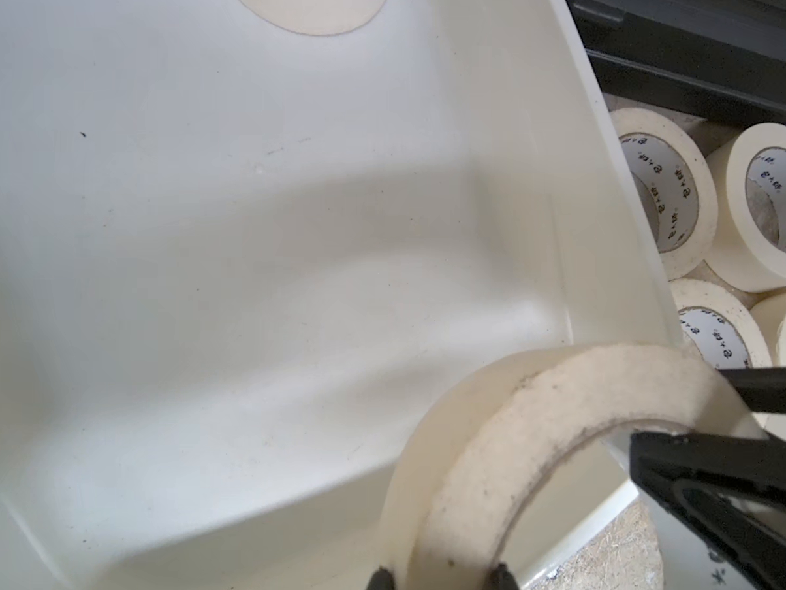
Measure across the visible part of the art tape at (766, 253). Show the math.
Physical span ≈ 12.0 cm
Edge pixels: (773, 289), (777, 124)
Span in pixels = √((777 - 773)² + (289 - 124)²) = 165 px
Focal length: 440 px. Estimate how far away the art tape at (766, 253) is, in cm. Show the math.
Distance from the camera = focal length × physical span / span in pixels = 440 × 12.0 / 165 = 32.0 cm
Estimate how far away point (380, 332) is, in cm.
26.7
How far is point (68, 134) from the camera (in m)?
0.236
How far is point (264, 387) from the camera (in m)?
0.246
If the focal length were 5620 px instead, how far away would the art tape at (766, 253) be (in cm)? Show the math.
Distance from the camera = focal length × physical span / span in pixels = 5620 × 12.0 / 165 = 408.7 cm
